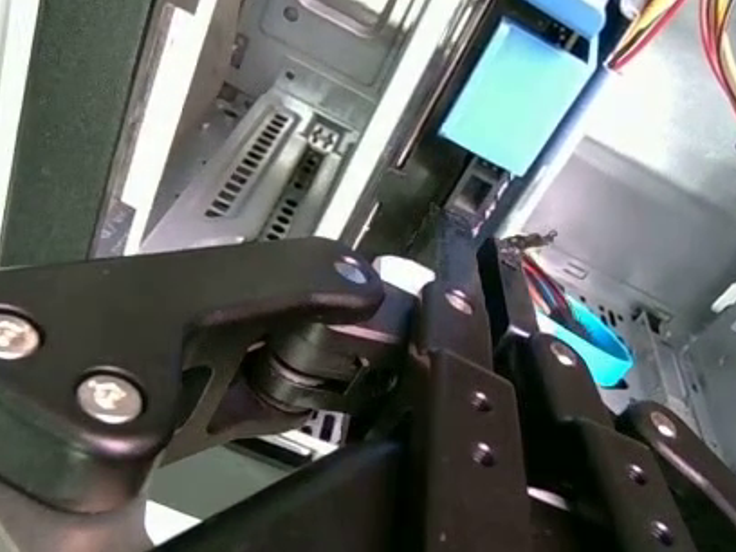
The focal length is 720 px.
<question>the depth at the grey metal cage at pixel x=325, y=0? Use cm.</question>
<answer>29.0 cm</answer>
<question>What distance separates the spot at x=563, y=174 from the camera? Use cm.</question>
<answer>31.5 cm</answer>
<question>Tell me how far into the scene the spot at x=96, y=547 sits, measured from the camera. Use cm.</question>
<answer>6.8 cm</answer>
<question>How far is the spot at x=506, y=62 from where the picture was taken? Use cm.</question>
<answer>14.0 cm</answer>
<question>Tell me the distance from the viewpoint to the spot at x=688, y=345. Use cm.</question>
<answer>33.8 cm</answer>
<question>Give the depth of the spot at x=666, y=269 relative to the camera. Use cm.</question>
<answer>33.3 cm</answer>
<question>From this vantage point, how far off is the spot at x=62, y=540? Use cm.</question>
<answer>6.7 cm</answer>
